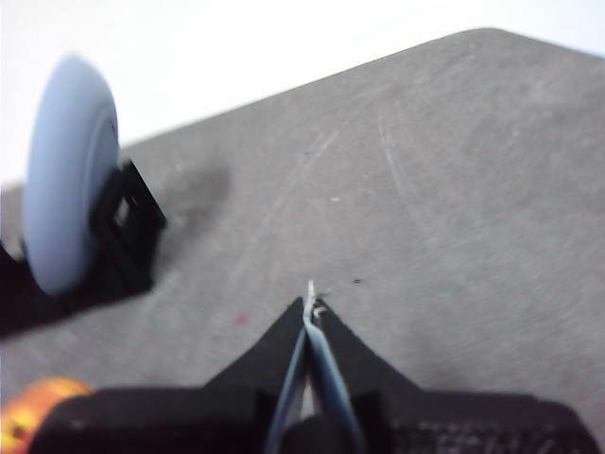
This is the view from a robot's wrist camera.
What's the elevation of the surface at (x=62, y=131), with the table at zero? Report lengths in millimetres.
149

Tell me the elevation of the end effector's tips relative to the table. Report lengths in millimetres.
119

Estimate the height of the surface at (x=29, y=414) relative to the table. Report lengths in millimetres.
60

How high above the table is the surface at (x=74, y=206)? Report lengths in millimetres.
100

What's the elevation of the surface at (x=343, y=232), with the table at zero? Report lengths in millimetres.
0

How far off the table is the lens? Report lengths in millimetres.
212

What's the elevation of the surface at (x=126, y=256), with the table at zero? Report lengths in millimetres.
37

